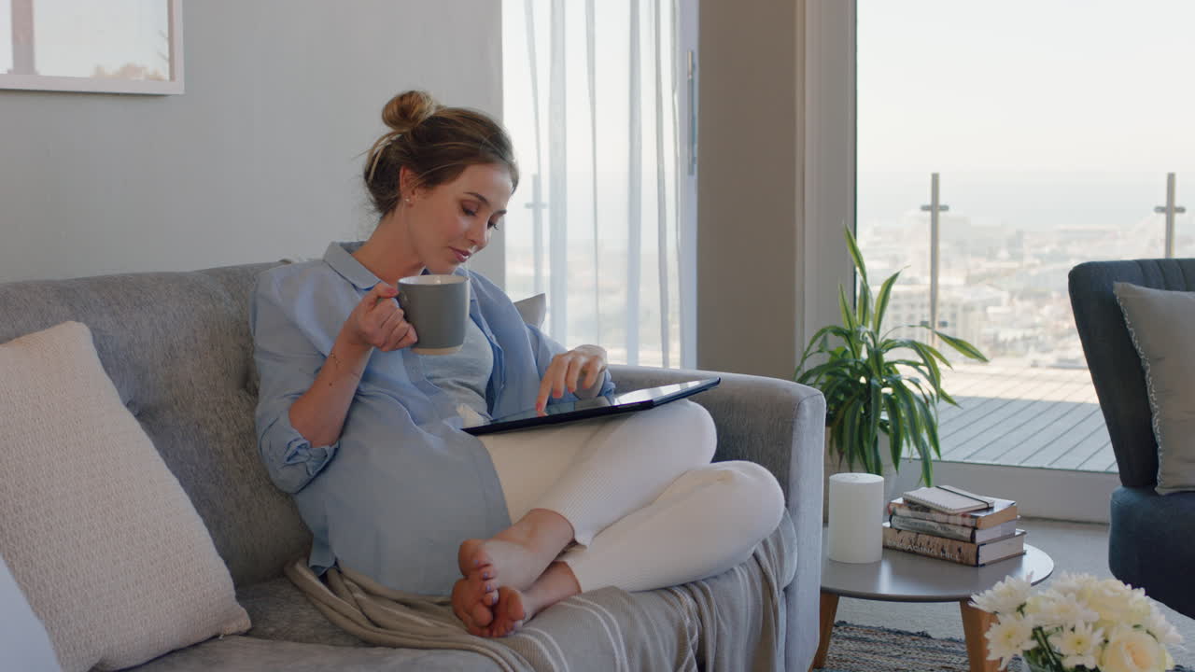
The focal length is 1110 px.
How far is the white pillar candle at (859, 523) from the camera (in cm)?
208.6
